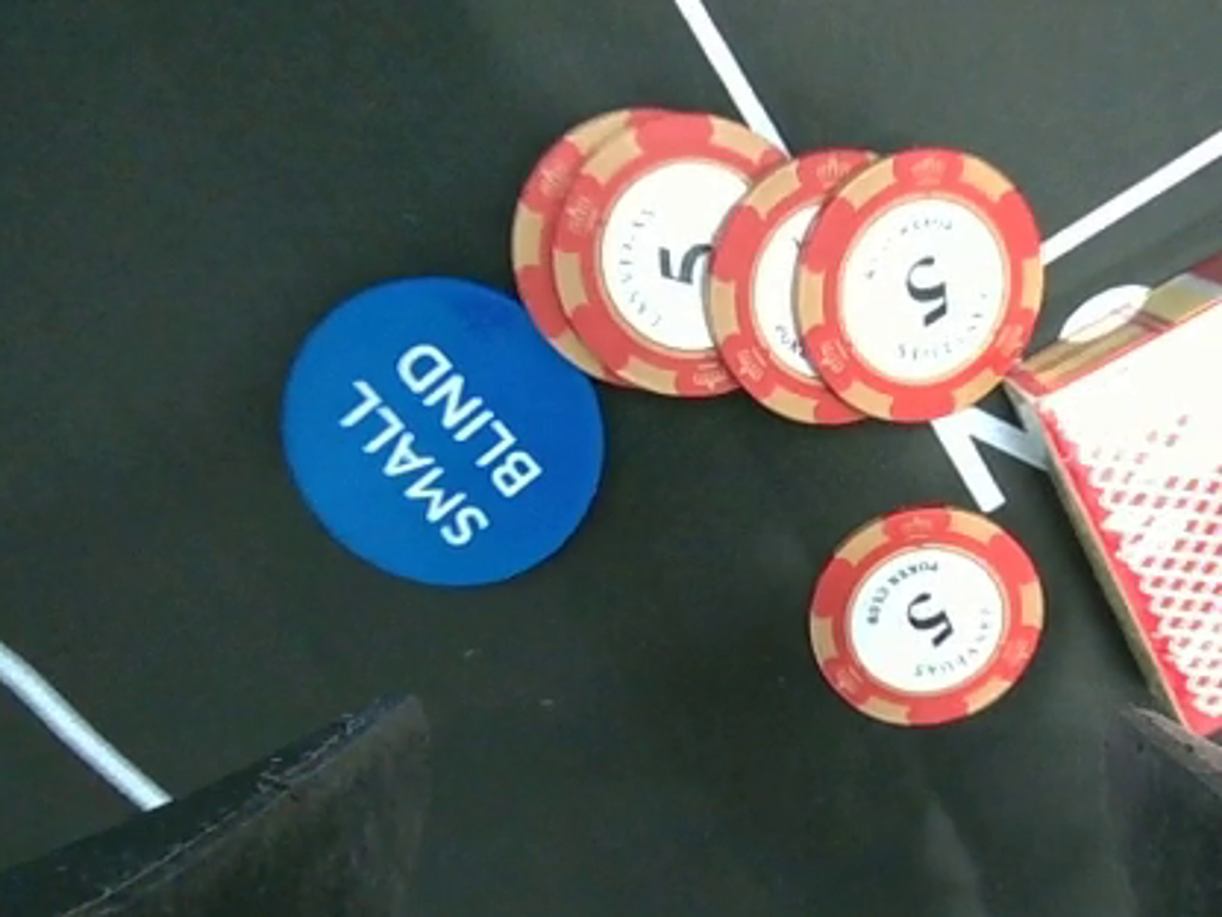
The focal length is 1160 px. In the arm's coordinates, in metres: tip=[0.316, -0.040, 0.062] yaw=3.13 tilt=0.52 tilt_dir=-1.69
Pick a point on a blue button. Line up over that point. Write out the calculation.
Blue button: pixel (442, 436)
Spot straight below the gripper: (747, 596)
Offset right in the picture ≈ -0.048 m
Offset up in the picture ≈ 0.029 m
Picture right, in the arm's axes = (cos(yaw), sin(yaw)) = (cos(3.13), sin(3.13)) = (-1.000, 0.012)
Picture up, in the arm's axes = (-sin(yaw), cos(yaw)) = (-0.012, -1.000)
Move = offset right × picture right + offset up × picture up = -0.048 × (-1.000, 0.012) + 0.029 × (-0.012, -1.000) = (0.048, -0.030) m
New position = tip + move = (0.316, -0.040) + (0.048, -0.030) = (0.364, -0.070) m
Length of the move = √(0.048² + (-0.030)²) = 0.057 m
Lined up already (within 0.02 m)? 0.057 ≥ 0.02, so no
